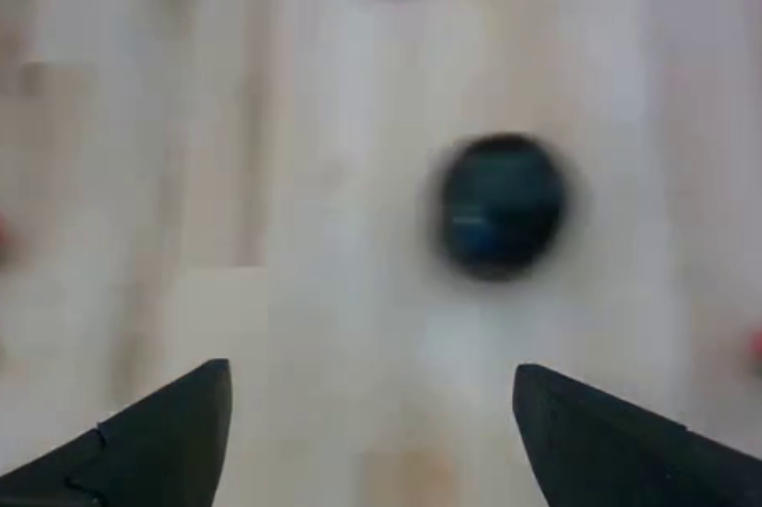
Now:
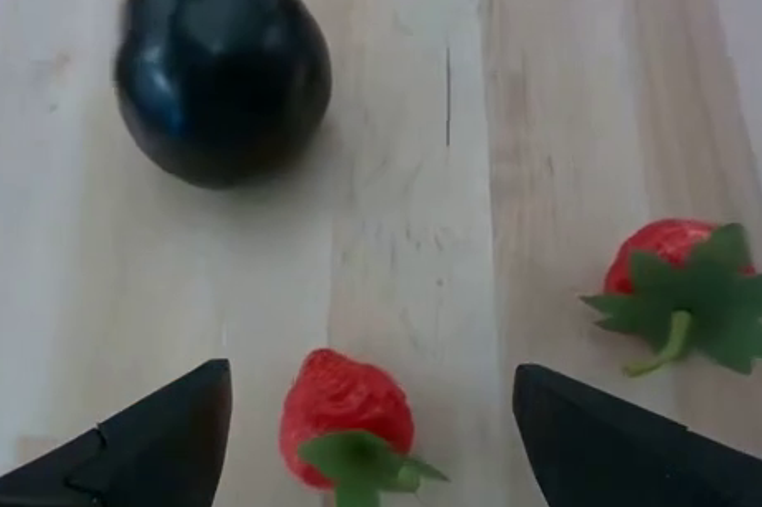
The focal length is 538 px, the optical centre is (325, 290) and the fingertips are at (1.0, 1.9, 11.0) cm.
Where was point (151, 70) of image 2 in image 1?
[472, 215]
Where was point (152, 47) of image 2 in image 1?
[473, 200]
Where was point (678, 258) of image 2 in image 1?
out of view
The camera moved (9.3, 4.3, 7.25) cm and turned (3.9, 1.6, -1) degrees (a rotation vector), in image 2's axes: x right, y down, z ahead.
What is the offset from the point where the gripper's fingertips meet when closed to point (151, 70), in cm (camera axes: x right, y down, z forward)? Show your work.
Same point in image 1: (472, 215)
Lens distortion: small
Without the rotation = (472, 215) rotated by (-3.9, -1.6, 1) degrees = (456, 255)
Shift in x = 456 - 151 = 305 px
Pixels from centre = 456 - 325 = 131 px
Depth = (focal length × move right - pixels from centre × move ahead) / shift = (538 × 9.3 - 131 × 7.25) / 305 = (5003.4 - 949.75) / 305 = 4053.65 / 305 = 13.3 cm
Right of the camera = (x - centre x) × depth / focal length = (151 - 325) × 13.3 / 538 = -4.3 cm
Down from the camera = (y - centre y) × depth / focal length = (70 - 290) × 13.3 / 538 = -5.4 cm
Offset = (right, down, depth) - fingertips = (-4.3, -5.4, 13.3) - (1.0, 1.9, 11.0) = (-5.3, -7.3, 2.3) cm
If I closed now, would that point be between the fingertips? no
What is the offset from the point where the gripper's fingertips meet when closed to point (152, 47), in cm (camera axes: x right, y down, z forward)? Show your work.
Same point in image 1: (473, 200)
Lens distortion: small
Without the rotation = (473, 200) rotated by (-3.9, -1.6, 1) degrees = (457, 240)
Shift in x = 457 - 152 = 305 px
Pixels from centre = 457 - 325 = 132 px
Depth = (focal length × move right - pixels from centre × move ahead) / shift = (538 × 9.3 - 132 × 7.25) / 305 = (5003.4 - 957) / 305 = 4046.4 / 305 = 13.3 cm
Right of the camera = (x - centre x) × depth / focal length = (152 - 325) × 13.3 / 538 = -4.3 cm
Down from the camera = (y - centre y) × depth / focal length = (47 - 290) × 13.3 / 538 = -6.0 cm
Offset = (right, down, depth) - fingertips = (-4.3, -6.0, 13.3) - (1.0, 1.9, 11.0) = (-5.3, -7.9, 2.3) cm
If I closed now, would that point be between the fingertips? no
